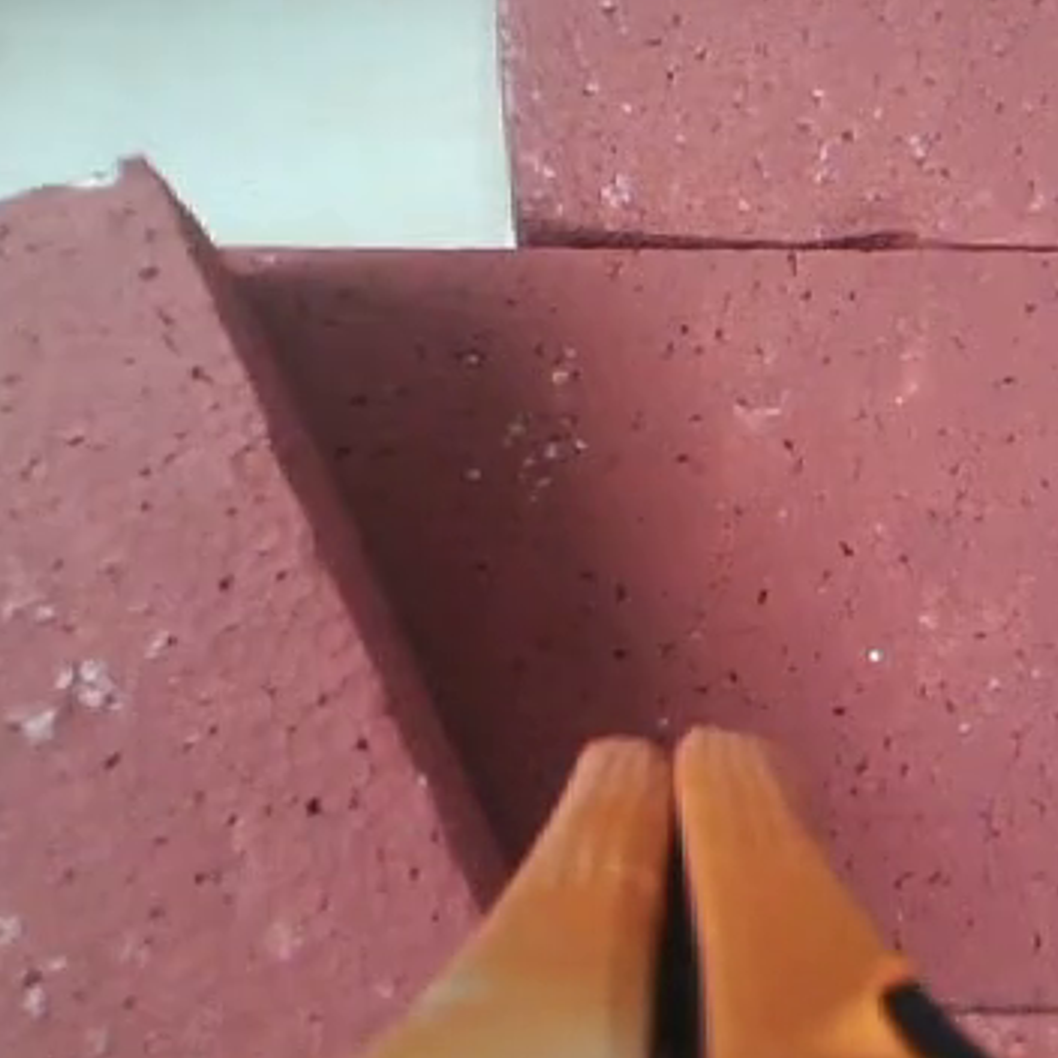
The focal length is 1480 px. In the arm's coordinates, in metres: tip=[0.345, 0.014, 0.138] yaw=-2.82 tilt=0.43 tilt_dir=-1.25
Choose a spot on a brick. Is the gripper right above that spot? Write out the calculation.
Brick: pixel (100, 840)
Where the gripper would land: (670, 705)
Error right in the picture ≈ -0.068 m
Error up in the picture ≈ -0.011 m
Picture right, in the arm's axes = (cos(yaw), sin(yaw)) = (cos(-2.82), sin(-2.82)) = (-0.949, -0.316)
Picture up, in the arm's axes = (-sin(yaw), cos(yaw)) = (0.316, -0.949)
Move = error right × picture right + error up × picture up = -0.068 × (-0.949, -0.316) + (-0.011) × (0.316, -0.949) = (0.061, 0.032) m
New position = tip + move = (0.345, 0.014) + (0.061, 0.032) = (0.406, 0.046) m
Length of the move = √(0.061² + 0.032²) = 0.069 m
Lined up (within 0.02 m)? 0.069 ≥ 0.02, so no
